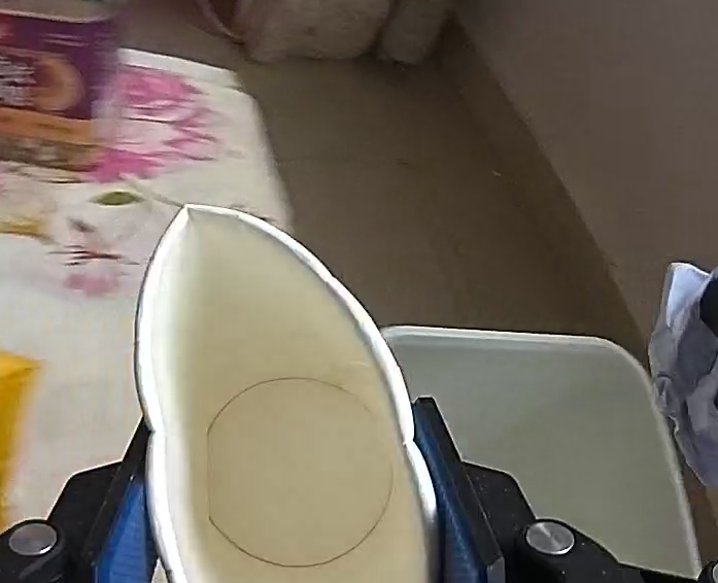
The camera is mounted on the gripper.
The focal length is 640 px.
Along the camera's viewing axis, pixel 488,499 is 9.2 cm out.
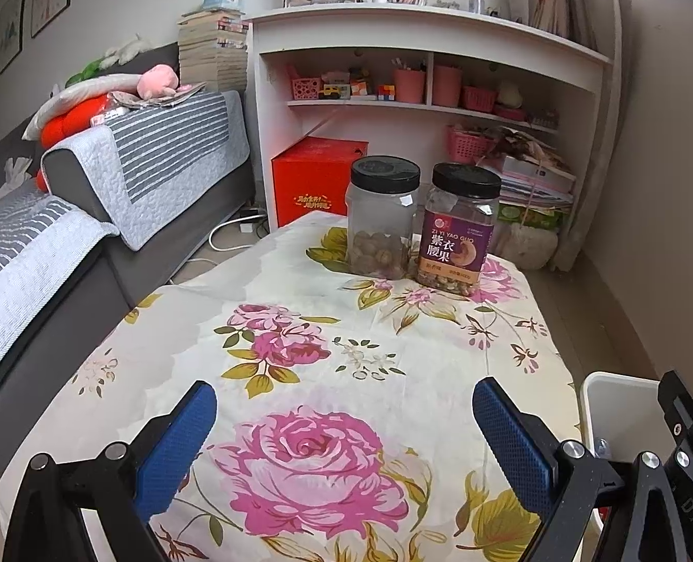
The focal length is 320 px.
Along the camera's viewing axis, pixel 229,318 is 40.0 cm out.
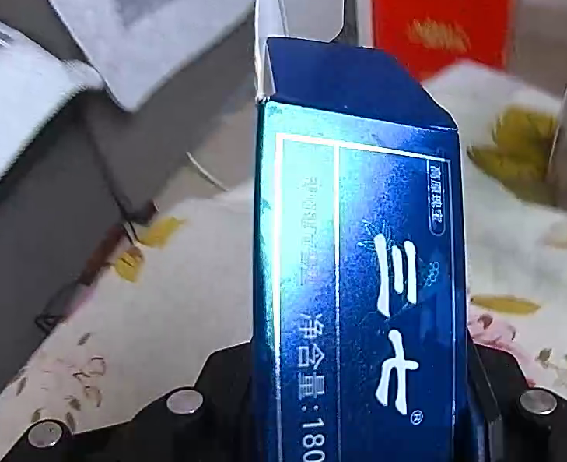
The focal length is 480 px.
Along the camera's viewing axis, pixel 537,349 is 26.7 cm out.
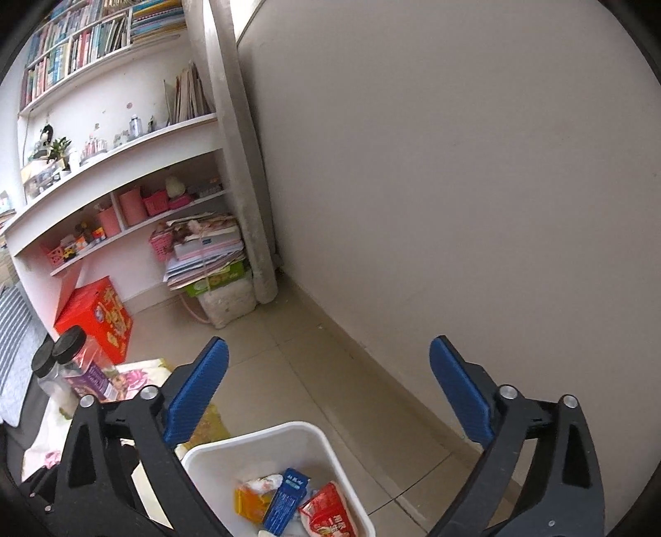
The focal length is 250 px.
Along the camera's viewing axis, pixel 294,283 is 95.4 cm out.
